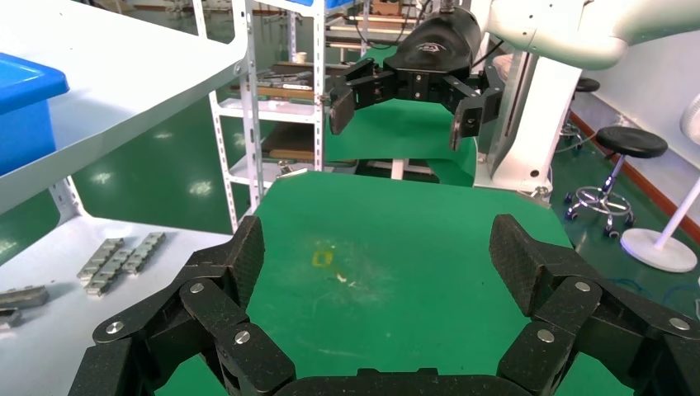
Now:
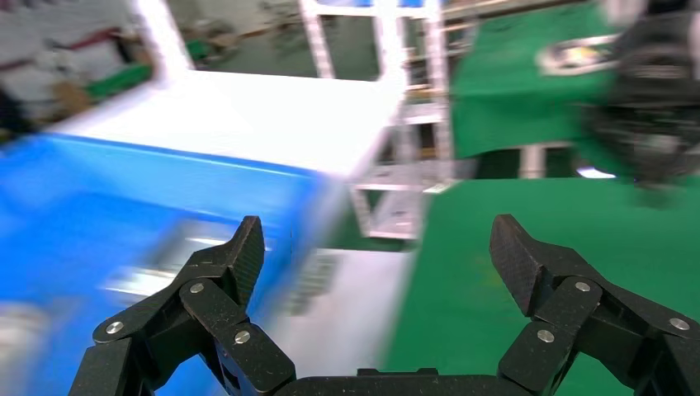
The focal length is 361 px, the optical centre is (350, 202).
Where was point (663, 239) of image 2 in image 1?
[459, 234]
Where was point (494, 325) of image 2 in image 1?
[295, 298]
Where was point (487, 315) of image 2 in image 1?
[291, 289]
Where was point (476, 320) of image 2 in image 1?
[279, 293]
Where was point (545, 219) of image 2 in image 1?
[371, 209]
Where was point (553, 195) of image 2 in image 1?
[385, 190]
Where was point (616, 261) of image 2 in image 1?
[419, 249]
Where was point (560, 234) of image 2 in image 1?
[381, 223]
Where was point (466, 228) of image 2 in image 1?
[298, 210]
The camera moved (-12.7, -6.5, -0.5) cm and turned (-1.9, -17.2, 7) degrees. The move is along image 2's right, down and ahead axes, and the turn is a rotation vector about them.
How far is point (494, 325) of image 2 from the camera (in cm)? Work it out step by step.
Match in image 1: (295, 298)
Lens distortion: small
Without the rotation = (295, 298) rotated by (1.9, 17.2, -7) degrees = (415, 285)
Parallax in x = 415 − 494 = -79 px
Pixels from centre = 415 − 350 = 65 px
Depth = (focal length × move right − pixels from centre × move ahead) / parallax = (361 × (-12.7) − 65 × (-0.5)) / (-79) = (-4584.7 − (-32.5)) / (-79) = -4552.2 / (-79) = 57.6 cm
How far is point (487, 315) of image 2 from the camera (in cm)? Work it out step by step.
Match in image 1: (291, 289)
Lens distortion: small
Without the rotation = (291, 289) rotated by (1.9, 17.2, -7) degrees = (410, 276)
Parallax in x = 410 − 487 = -77 px
Pixels from centre = 410 − 350 = 60 px
Depth = (focal length × move right − pixels from centre × move ahead) / parallax = (361 × (-12.7) − 60 × (-0.5)) / (-77) = (-4584.7 − (-30)) / (-77) = -4554.7 / (-77) = 59.2 cm
